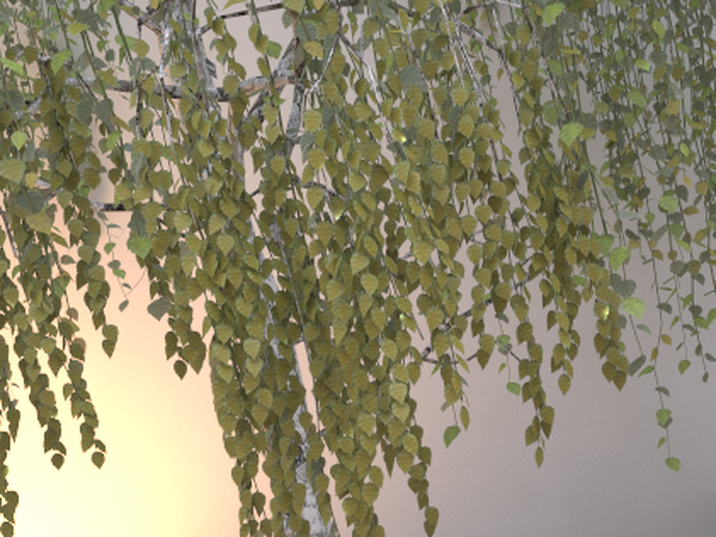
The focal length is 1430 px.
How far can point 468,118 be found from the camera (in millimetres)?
1564

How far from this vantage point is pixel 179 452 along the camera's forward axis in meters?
3.27

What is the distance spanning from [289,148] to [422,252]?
1.48 ft

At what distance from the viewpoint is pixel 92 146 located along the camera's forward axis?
10.4ft

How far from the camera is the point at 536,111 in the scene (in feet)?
5.83

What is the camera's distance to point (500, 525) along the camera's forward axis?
3153 mm

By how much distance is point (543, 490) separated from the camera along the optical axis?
313 cm

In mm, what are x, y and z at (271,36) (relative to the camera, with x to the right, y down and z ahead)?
(-181, -464, 3156)

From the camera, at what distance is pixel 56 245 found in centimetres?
328

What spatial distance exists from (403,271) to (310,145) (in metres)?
0.35

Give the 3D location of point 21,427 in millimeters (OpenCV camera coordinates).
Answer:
(-727, 359, 3327)

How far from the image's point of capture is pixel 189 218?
1549 mm

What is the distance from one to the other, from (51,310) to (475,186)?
1.80 feet

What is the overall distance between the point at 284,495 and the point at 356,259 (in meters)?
0.38

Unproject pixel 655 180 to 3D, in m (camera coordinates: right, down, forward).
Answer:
(0.61, -0.19, 3.03)

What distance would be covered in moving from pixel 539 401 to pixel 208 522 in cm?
169

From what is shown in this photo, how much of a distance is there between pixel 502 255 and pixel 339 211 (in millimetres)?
273

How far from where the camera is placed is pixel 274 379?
5.59 feet
